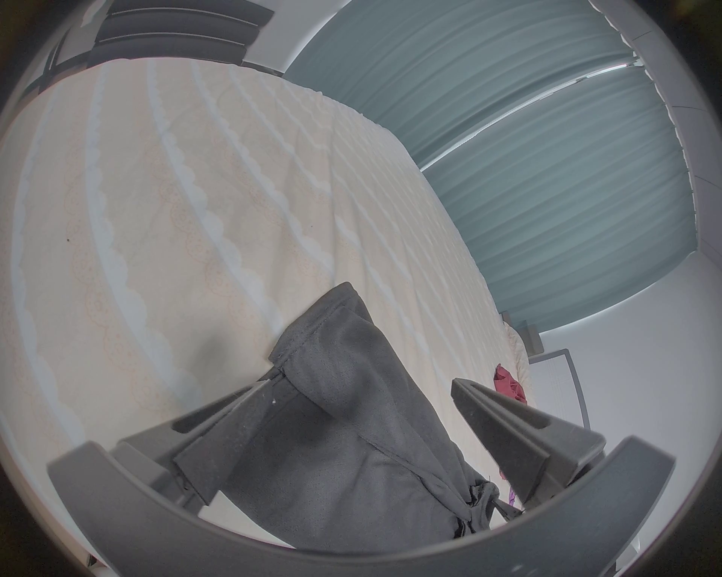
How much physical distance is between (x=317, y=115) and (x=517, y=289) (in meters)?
1.835

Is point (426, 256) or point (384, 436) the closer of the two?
point (384, 436)

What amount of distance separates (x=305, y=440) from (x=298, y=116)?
1.503 ft

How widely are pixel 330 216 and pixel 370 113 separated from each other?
62.74 inches

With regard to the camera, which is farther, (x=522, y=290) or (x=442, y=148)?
(x=522, y=290)

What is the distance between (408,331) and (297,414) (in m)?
0.191

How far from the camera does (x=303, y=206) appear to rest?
20.6 cm

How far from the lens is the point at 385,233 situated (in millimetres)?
328

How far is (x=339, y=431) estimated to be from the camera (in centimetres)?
12.0

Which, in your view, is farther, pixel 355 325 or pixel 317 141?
pixel 317 141

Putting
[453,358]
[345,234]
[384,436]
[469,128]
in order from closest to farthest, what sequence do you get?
[384,436] < [345,234] < [453,358] < [469,128]

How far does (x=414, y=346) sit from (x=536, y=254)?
5.310 feet

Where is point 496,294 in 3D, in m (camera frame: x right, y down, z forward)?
(1.212, 0.052, 1.511)

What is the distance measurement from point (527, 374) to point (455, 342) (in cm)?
109.1

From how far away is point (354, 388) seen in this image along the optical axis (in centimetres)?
13.6

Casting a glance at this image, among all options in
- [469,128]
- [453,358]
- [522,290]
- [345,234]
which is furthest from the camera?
[522,290]

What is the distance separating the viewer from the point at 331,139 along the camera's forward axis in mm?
331

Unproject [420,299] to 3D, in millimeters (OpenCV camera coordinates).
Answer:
(107, 19, 330)

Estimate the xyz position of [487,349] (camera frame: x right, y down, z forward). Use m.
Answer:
(0.453, 0.217, 0.600)

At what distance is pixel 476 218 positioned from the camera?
1274 mm

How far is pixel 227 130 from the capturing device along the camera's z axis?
16.1 cm

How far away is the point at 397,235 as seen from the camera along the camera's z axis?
0.362m

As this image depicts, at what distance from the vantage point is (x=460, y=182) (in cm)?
119.5
